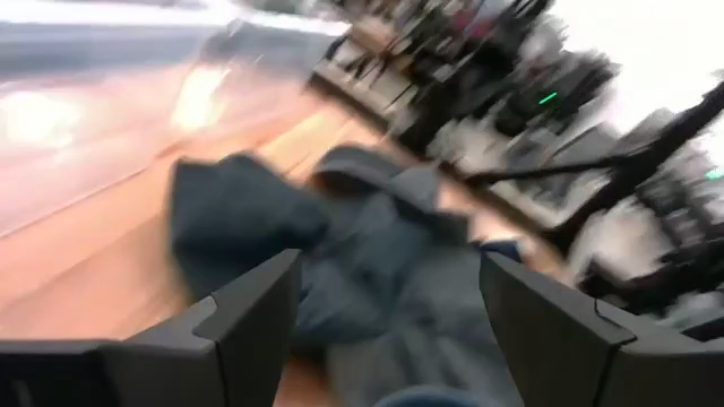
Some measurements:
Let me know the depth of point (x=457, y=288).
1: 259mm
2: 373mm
2
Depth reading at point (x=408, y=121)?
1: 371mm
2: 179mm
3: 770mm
3
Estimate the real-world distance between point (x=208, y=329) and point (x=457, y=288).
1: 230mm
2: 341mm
2
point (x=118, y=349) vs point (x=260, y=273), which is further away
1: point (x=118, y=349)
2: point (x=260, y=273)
2
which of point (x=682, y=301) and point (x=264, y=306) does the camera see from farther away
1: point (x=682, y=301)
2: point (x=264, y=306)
1
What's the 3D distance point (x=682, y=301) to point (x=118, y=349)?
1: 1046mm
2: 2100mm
1
